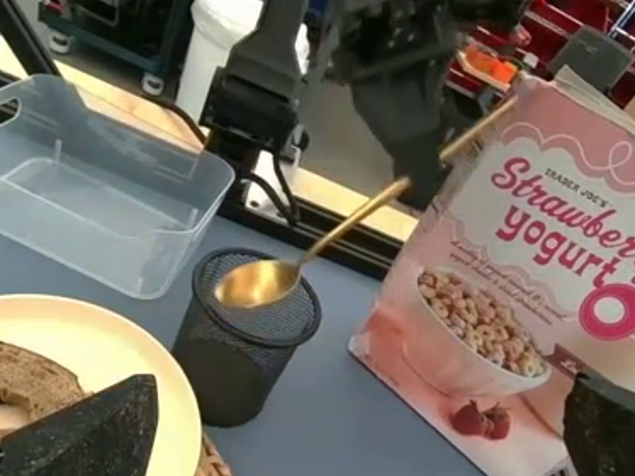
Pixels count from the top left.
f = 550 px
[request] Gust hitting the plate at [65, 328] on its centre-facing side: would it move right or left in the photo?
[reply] Left
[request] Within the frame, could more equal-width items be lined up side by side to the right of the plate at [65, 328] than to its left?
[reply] Yes
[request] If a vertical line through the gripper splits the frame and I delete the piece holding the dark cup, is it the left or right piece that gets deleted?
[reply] Left
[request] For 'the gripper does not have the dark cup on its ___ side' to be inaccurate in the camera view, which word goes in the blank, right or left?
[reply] Left
